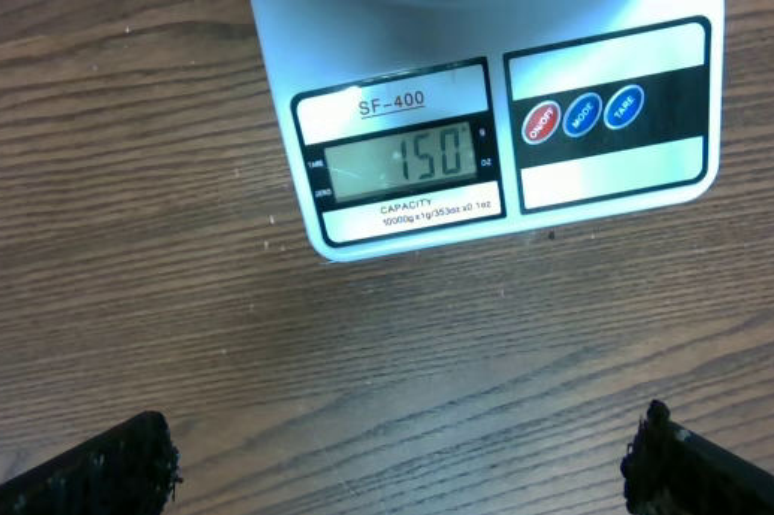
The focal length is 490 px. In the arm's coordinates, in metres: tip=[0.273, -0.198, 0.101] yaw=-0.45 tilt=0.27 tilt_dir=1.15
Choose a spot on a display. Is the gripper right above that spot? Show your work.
Display: pixel (411, 158)
Going straight down, the gripper lands at: (411, 302)
Offset right in the picture ≈ 0.000 m
Offset up in the picture ≈ 0.058 m
Picture right, in the arm's axes = (cos(yaw), sin(yaw)) = (cos(-0.45), sin(-0.45)) = (0.900, -0.435)
Picture up, in the arm's axes = (-sin(yaw), cos(yaw)) = (0.435, 0.900)
Move = offset right * picture right + offset up * picture up = 0.000 * (0.900, -0.435) + 0.058 * (0.435, 0.900) = (0.025, 0.052) m
New position = tip + move = (0.273, -0.198) + (0.025, 0.052) = (0.298, -0.146) m
Length of the move = sqrt(0.025^2 + 0.052^2) = 0.058 m
Lined up (within 0.02 m)? 0.058 >= 0.02, so no
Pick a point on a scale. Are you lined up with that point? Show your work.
Scale: pixel (490, 118)
Going straight down, the gripper lands at: (411, 302)
Offset right in the picture ≈ 0.027 m
Offset up in the picture ≈ 0.072 m
Picture right, in the arm's axes = (cos(yaw), sin(yaw)) = (cos(-0.45), sin(-0.45)) = (0.900, -0.435)
Picture up, in the arm's axes = (-sin(yaw), cos(yaw)) = (0.435, 0.900)
Move = offset right * picture right + offset up * picture up = 0.027 * (0.900, -0.435) + 0.072 * (0.435, 0.900) = (0.056, 0.053) m
New position = tip + move = (0.273, -0.198) + (0.056, 0.053) = (0.329, -0.145) m
Length of the move = sqrt(0.056^2 + 0.053^2) = 0.077 m
Lined up (within 0.02 m)? 0.077 >= 0.02, so no
